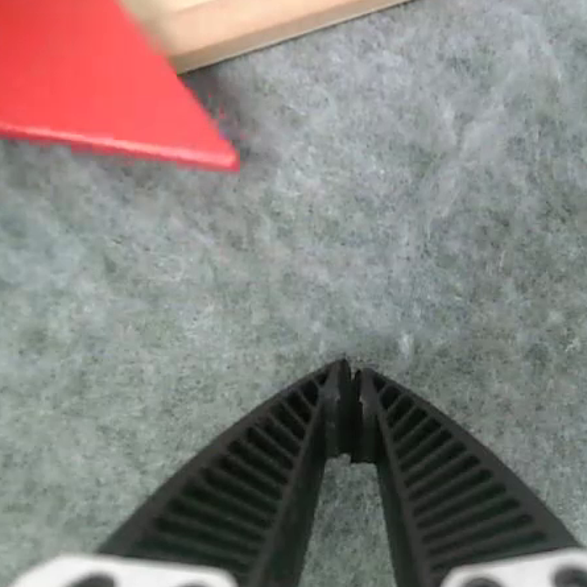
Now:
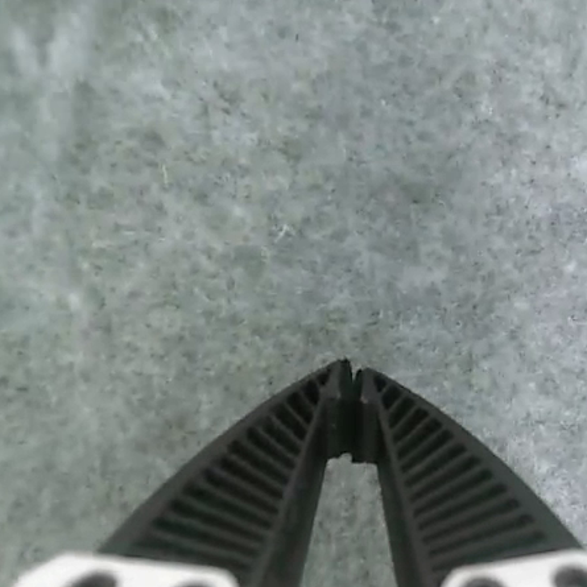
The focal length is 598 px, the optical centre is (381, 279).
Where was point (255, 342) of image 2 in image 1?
[516, 434]
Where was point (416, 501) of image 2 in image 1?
on the gripper
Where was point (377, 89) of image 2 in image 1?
out of view
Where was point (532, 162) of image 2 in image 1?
out of view
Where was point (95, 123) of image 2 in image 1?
[463, 193]
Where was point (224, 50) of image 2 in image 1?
[581, 168]
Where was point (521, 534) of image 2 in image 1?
on the gripper
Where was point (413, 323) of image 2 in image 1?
out of view
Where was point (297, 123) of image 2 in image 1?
out of view
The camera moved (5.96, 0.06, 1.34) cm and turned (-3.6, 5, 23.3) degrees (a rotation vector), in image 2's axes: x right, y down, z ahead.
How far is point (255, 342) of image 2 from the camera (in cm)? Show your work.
Same point in image 1: (516, 434)
Lens distortion: small
Without the rotation = (516, 434) rotated by (3.6, -5, -23.3) degrees = (503, 340)
Parallax in x = 503 - 255 = 248 px
Pixels from centre = 503 - 381 = 122 px
Depth = (focal length × move right - pixels from centre × move ahead) / parallax = (598 × 5.96 - 122 × 1.34) / 248 = (3564.08 - 163.48) / 248 = 3400.6 / 248 = 13.7 cm
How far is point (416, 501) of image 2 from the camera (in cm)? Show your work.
Same point in image 1: it moves with the camera, so can't triangulate
Depth by eye ≈ 9.2 cm
